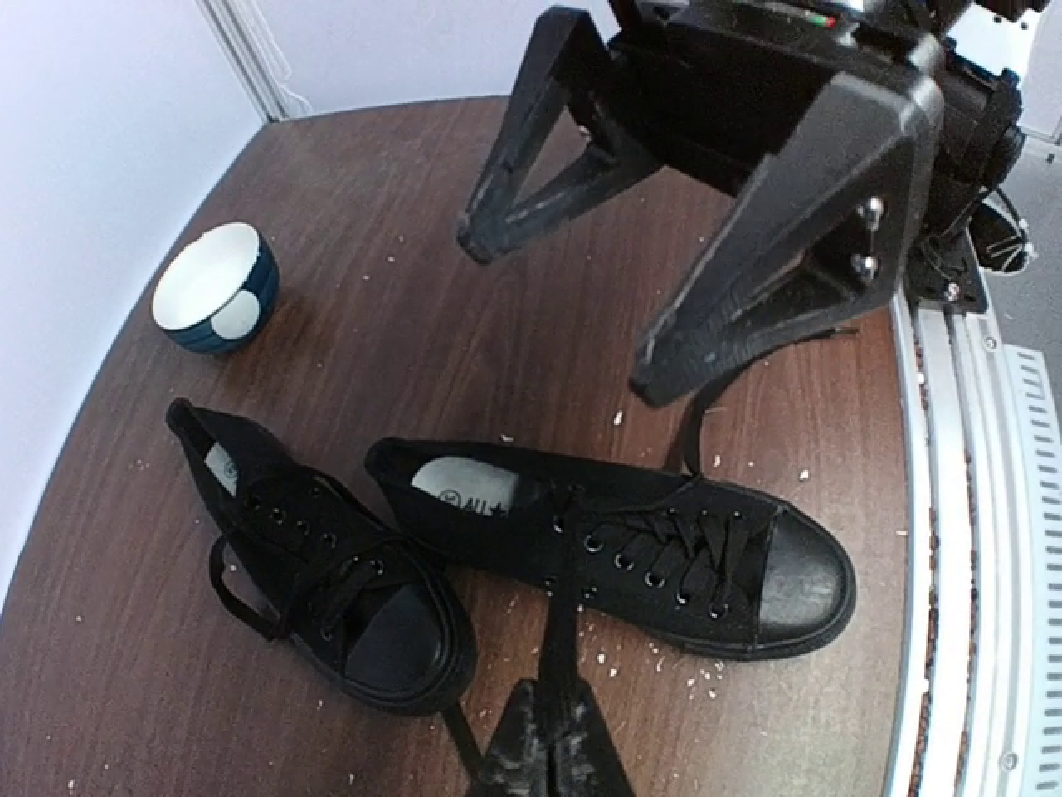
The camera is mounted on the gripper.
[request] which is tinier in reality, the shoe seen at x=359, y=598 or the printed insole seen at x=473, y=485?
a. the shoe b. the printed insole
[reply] b
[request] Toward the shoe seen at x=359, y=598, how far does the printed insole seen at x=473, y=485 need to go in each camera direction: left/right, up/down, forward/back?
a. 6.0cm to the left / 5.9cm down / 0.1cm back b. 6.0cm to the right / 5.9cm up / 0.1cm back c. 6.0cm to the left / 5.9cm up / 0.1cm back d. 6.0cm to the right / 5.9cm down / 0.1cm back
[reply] a
